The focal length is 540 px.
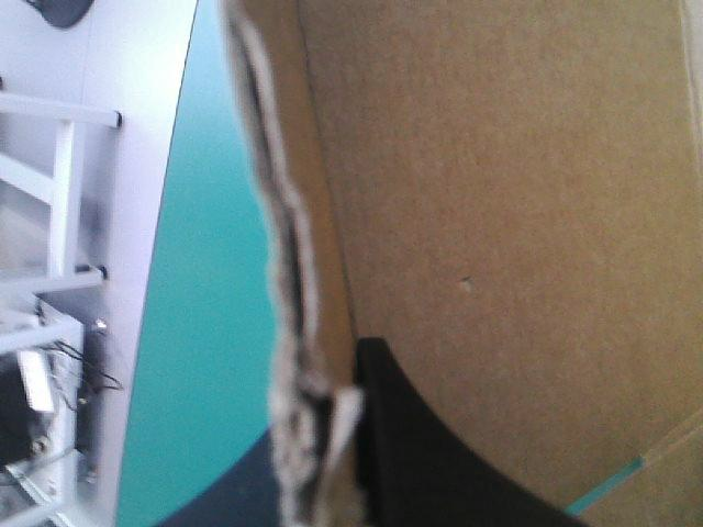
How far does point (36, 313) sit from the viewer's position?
1765mm

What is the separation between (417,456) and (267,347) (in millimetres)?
348

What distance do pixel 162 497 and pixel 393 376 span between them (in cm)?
48.7

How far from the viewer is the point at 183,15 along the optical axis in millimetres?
1430

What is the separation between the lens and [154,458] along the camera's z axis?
501 mm

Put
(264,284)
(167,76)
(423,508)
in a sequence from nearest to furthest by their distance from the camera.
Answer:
(423,508), (264,284), (167,76)

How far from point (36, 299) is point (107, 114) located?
0.67m

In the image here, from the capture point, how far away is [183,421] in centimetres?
47.2

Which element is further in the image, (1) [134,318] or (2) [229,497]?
(1) [134,318]

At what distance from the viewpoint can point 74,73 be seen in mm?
1752

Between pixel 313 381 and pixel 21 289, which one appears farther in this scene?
pixel 21 289

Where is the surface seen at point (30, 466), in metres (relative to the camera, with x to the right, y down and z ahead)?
(-1.033, 0.751, 1.789)

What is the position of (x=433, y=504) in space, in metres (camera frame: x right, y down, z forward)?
(0.010, 0.030, 0.061)

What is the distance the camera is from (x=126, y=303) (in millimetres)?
1675

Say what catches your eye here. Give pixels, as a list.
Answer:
- box (494, 220)

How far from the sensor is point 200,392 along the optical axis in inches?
18.00

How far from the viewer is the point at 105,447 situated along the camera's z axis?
71.28 inches

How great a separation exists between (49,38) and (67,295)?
0.86 meters
